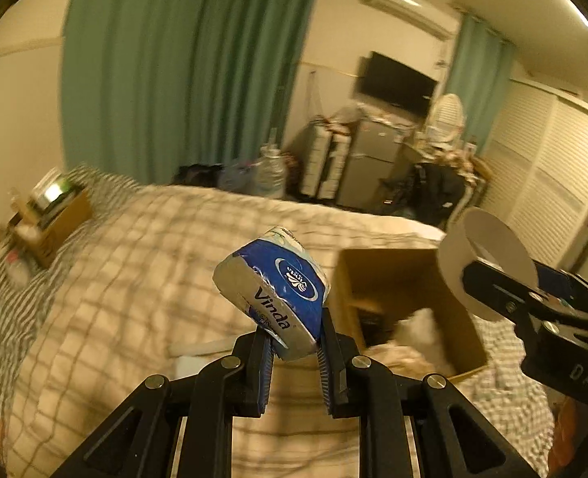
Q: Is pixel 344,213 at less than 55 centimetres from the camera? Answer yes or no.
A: no
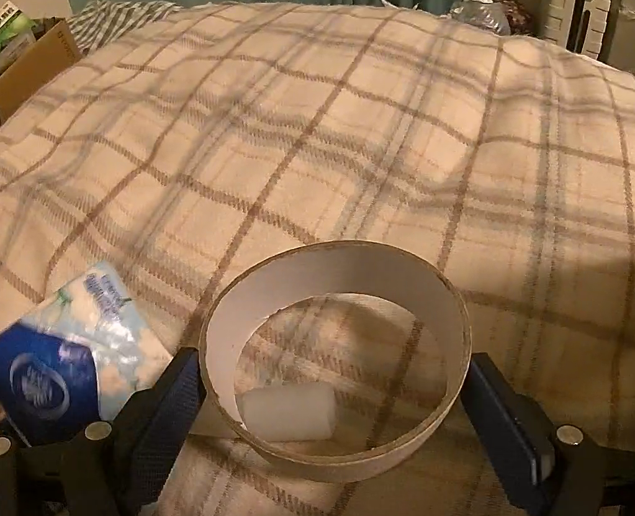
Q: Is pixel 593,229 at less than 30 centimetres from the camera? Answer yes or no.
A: yes
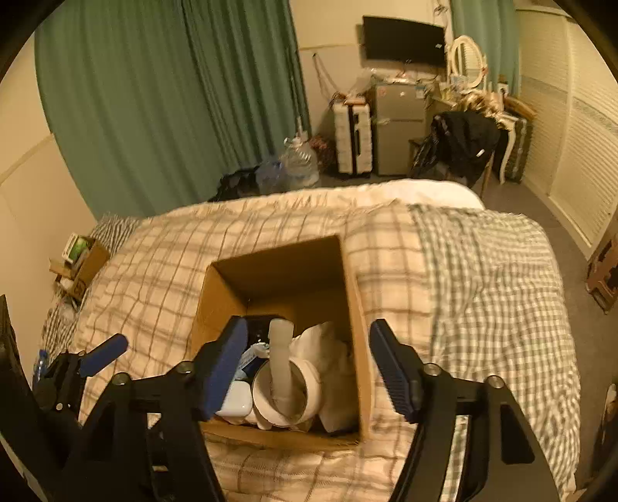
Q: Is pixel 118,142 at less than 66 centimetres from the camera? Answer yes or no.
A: no
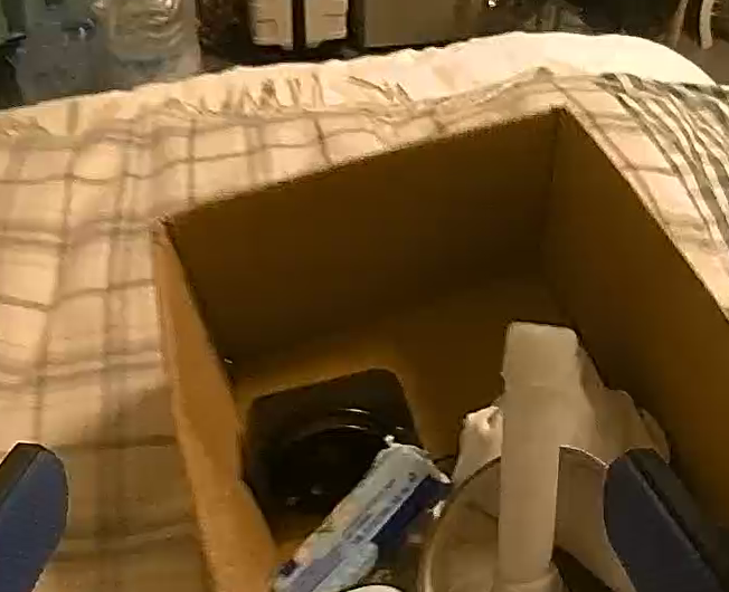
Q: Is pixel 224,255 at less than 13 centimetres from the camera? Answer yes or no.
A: no
